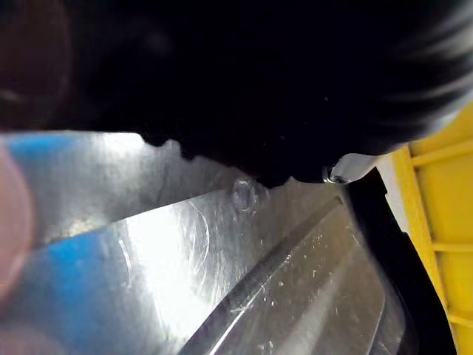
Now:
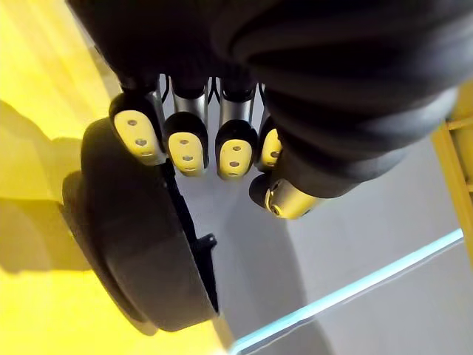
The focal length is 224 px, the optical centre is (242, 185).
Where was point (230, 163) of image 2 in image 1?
moved
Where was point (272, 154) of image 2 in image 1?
moved
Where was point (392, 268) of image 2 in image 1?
out of view
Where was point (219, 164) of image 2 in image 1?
moved
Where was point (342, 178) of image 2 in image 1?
on the gripper
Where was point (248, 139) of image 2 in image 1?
moved
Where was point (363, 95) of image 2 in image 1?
on the gripper
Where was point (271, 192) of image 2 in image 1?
on the gripper
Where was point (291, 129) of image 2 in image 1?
on the gripper
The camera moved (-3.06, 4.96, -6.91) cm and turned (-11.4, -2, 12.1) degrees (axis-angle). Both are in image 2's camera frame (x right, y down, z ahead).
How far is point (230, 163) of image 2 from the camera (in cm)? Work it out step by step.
Same point in image 1: it moved, so can't triangulate
Depth by eye: about 11.9 cm
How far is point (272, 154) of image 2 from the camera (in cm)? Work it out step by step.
Same point in image 1: it moved, so can't triangulate
Depth by eye: about 10.6 cm
